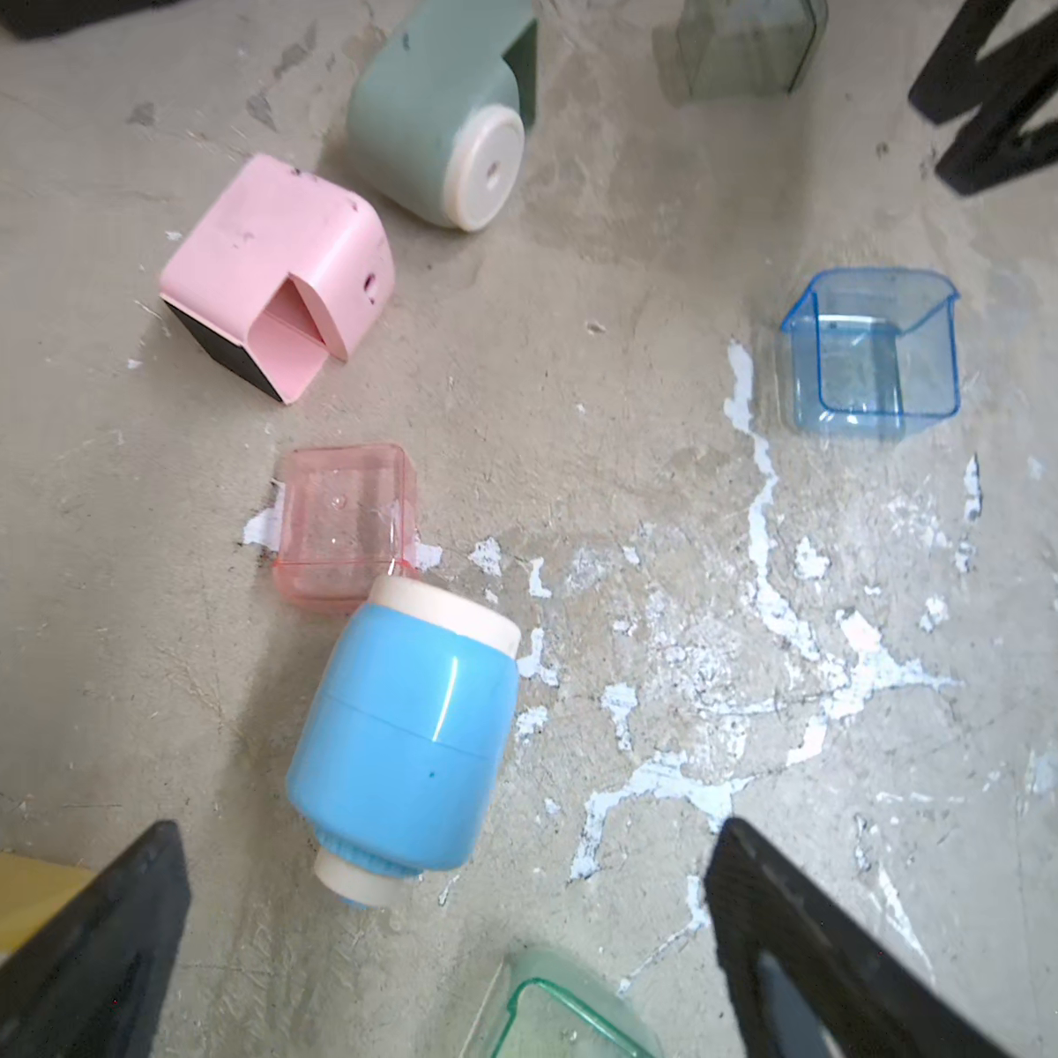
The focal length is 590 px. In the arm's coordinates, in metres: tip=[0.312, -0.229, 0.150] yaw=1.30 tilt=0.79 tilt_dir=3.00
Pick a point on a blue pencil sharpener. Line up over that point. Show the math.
Blue pencil sharpener: pixel (401, 742)
Going straight down, the gripper lands at: (489, 802)
Gap right in the image ≈ -0.022 m
Gap up in the image ≈ 0.015 m
Image right, in the arm's axes = (cos(yaw), sin(yaw)) = (cos(1.30), sin(1.30)) = (0.267, 0.964)
Image up, in the arm's axes = (-sin(yaw), cos(yaw)) = (-0.964, 0.267)
Move = gap right × image right + gap up × image up = -0.022 × (0.267, 0.964) + 0.015 × (-0.964, 0.267) = (-0.020, -0.017) m
Target = tip + move = (0.312, -0.229) + (-0.020, -0.017) = (0.292, -0.246) m
Distance to move = √((-0.020)² + (-0.017)²) = 0.026 m
Lined up to begin with (within 0.02 m)? 0.026 ≥ 0.02, so no
